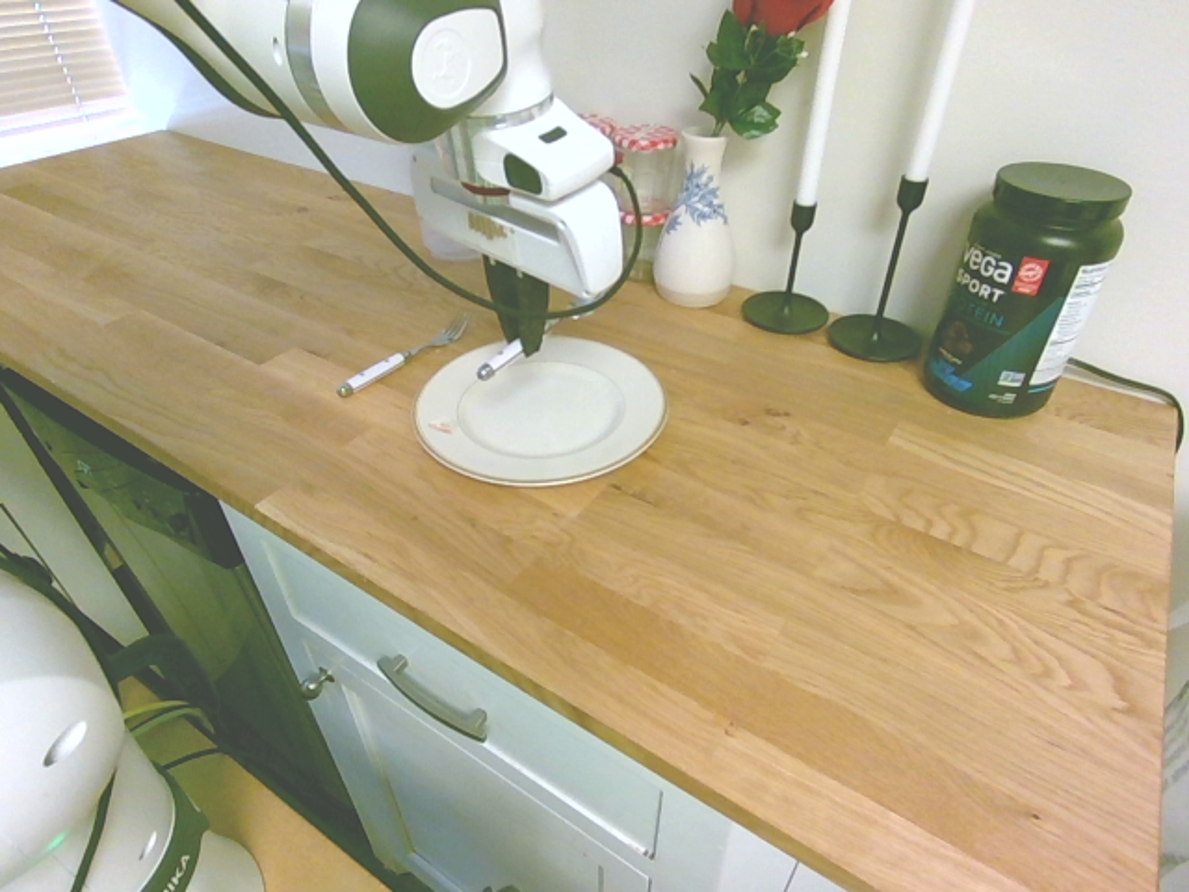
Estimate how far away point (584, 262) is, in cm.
49.7
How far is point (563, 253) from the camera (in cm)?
51.3
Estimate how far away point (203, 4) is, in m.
0.391
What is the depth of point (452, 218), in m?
0.590
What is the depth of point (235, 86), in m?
0.430
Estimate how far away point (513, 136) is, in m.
0.471
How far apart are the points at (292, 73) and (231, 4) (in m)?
0.050
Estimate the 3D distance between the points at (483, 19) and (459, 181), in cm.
17.9
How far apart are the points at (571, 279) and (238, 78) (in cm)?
23.2
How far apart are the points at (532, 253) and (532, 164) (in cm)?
8.5
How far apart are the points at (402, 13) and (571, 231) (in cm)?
16.4
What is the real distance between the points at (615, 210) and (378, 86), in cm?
18.0
